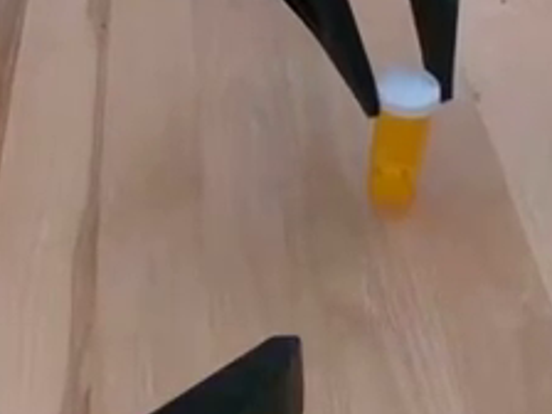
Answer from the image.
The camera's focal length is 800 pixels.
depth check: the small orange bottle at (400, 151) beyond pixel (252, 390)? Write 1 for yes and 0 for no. 1
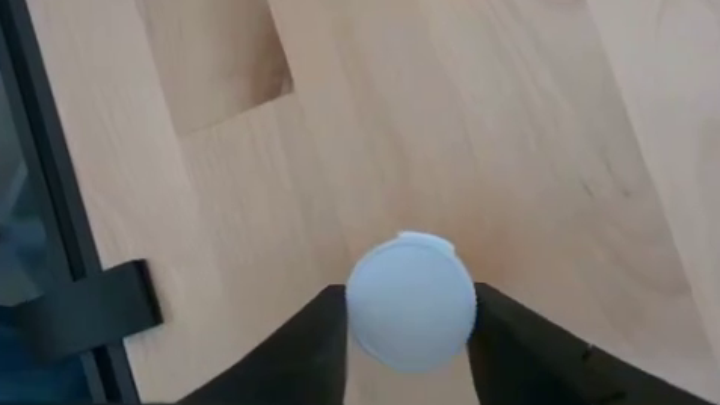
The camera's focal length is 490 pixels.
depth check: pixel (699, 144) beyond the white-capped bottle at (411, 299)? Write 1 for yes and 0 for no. 1
